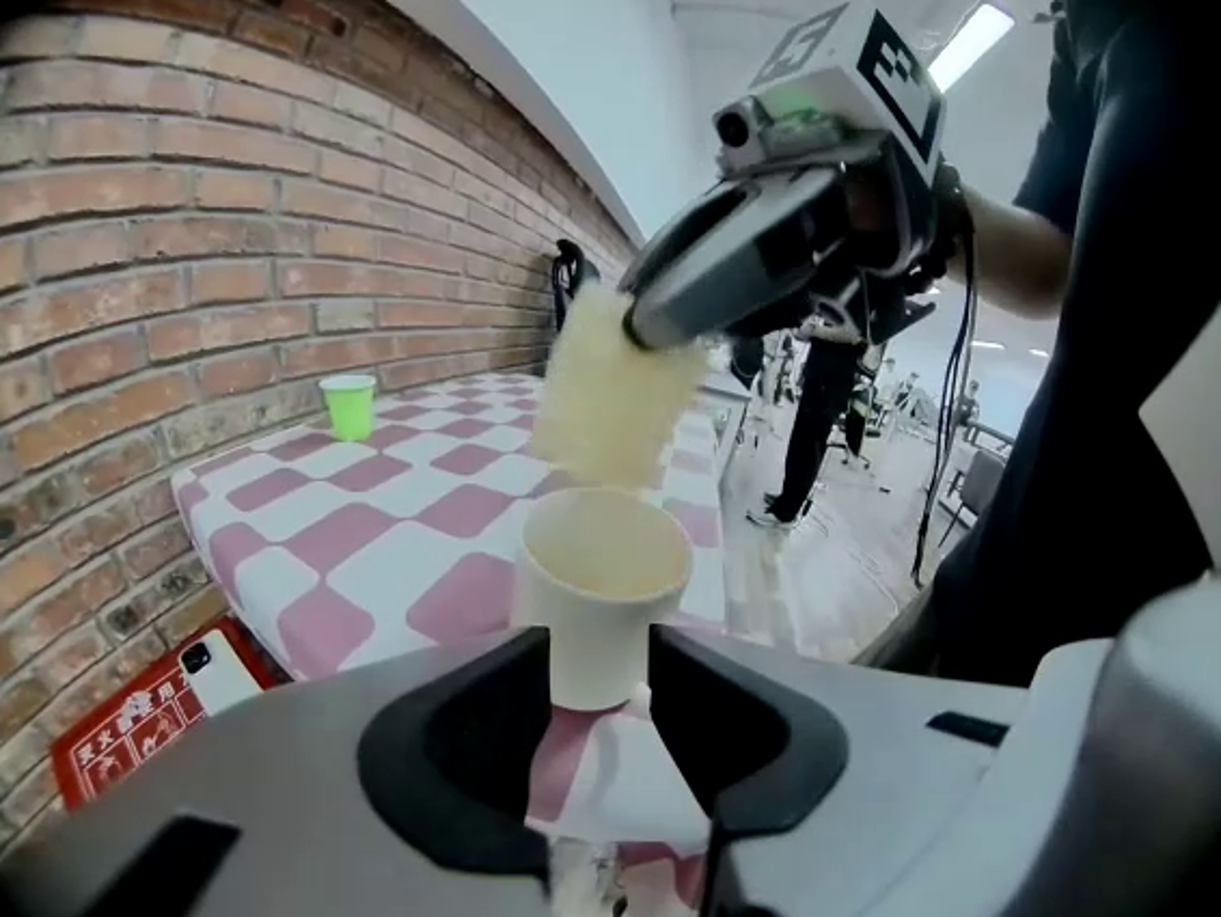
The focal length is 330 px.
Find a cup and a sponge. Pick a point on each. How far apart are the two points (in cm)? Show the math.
Cup: at (605, 570), depth ≈ 19.6 cm
Sponge: at (609, 406), depth ≈ 15.1 cm
Offset across the image ≈ 9.1 cm
Depth offset = 19.6 - 15.1 = 4.5 cm
Total distance = √(offset across the image² + depth offset²) = √(9.1² + 4.5²) = 10.2 cm
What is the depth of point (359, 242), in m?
0.402
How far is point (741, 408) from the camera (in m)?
1.418
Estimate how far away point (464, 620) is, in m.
0.193
